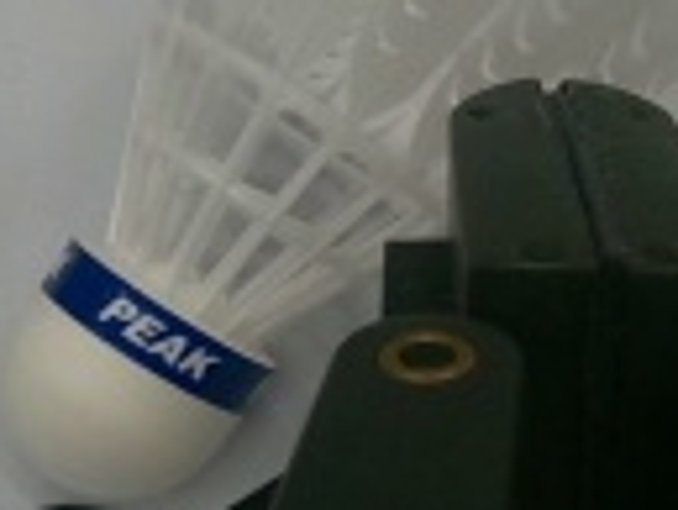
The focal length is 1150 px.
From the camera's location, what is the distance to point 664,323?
0.081m

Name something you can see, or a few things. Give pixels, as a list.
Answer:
- shuttlecock [254, 260]

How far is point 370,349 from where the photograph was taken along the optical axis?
79 mm

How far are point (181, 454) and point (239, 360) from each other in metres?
0.011

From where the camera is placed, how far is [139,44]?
163mm

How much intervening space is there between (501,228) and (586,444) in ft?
0.058

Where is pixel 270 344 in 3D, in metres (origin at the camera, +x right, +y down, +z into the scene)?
(-0.007, 0.010, 0.132)

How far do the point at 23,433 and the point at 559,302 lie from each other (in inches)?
3.07

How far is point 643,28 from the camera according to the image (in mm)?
158

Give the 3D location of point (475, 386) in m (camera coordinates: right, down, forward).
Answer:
(0.009, 0.008, 0.073)

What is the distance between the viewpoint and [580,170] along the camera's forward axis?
97 mm

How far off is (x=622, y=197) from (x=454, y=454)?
0.110 ft

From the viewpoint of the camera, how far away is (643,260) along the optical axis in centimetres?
8.2

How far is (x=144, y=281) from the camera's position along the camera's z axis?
11.9cm

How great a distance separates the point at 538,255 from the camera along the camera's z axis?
8.5cm
